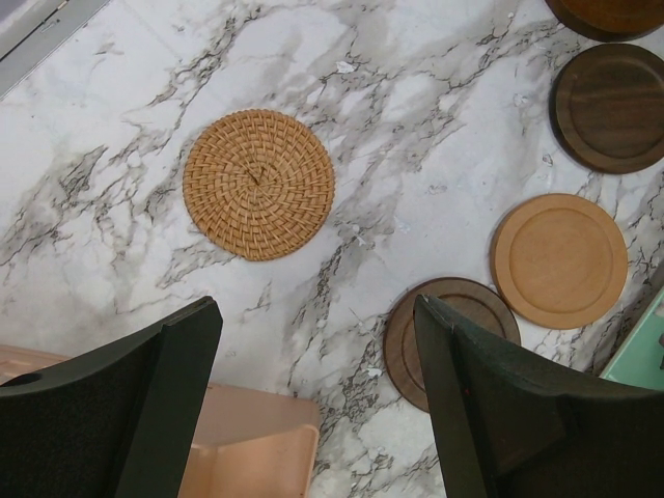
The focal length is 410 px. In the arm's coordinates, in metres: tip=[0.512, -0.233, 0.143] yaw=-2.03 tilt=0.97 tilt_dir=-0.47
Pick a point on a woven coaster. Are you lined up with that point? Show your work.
Woven coaster: pixel (259, 173)
Going straight down, the gripper lands at: (321, 300)
Error right in the picture ~ -0.039 m
Error up in the picture ~ 0.082 m
Picture right, in the arm's axes = (cos(yaw), sin(yaw)) = (cos(-2.03), sin(-2.03)) = (-0.443, -0.896)
Picture up, in the arm's axes = (-sin(yaw), cos(yaw)) = (0.896, -0.443)
Move = error right * picture right + error up * picture up = -0.039 * (-0.443, -0.896) + 0.082 * (0.896, -0.443) = (0.091, -0.001) m
Target = tip + move = (0.512, -0.233) + (0.091, -0.001) = (0.603, -0.234) m
Distance to move = sqrt(0.091**2 + (-0.001)**2) = 0.091 m
Lined up (within 0.02 m)? 0.091 >= 0.02, so no
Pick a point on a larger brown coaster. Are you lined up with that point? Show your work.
Larger brown coaster: pixel (607, 95)
Going straight down, the gripper lands at: (321, 300)
Error right in the picture ~ 0.195 m
Error up in the picture ~ 0.136 m
Picture right, in the arm's axes = (cos(yaw), sin(yaw)) = (cos(-2.03), sin(-2.03)) = (-0.443, -0.896)
Picture up, in the arm's axes = (-sin(yaw), cos(yaw)) = (0.896, -0.443)
Move = error right * picture right + error up * picture up = 0.195 * (-0.443, -0.896) + 0.136 * (0.896, -0.443) = (0.035, -0.235) m
Target = tip + move = (0.512, -0.233) + (0.035, -0.235) = (0.547, -0.468) m
Distance to move = sqrt(0.035**2 + (-0.235)**2) = 0.238 m
Lined up (within 0.02 m)? 0.238 >= 0.02, so no
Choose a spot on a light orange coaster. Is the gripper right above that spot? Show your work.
Light orange coaster: pixel (558, 251)
Going straight down, the gripper lands at: (321, 300)
Error right in the picture ~ 0.157 m
Error up in the picture ~ 0.030 m
Picture right, in the arm's axes = (cos(yaw), sin(yaw)) = (cos(-2.03), sin(-2.03)) = (-0.443, -0.896)
Picture up, in the arm's axes = (-sin(yaw), cos(yaw)) = (0.896, -0.443)
Move = error right * picture right + error up * picture up = 0.157 * (-0.443, -0.896) + 0.030 * (0.896, -0.443) = (-0.043, -0.154) m
Target = tip + move = (0.512, -0.233) + (-0.043, -0.154) = (0.469, -0.387) m
Distance to move = sqrt((-0.043)**2 + (-0.154)**2) = 0.160 m
Lined up (within 0.02 m)? 0.160 >= 0.02, so no
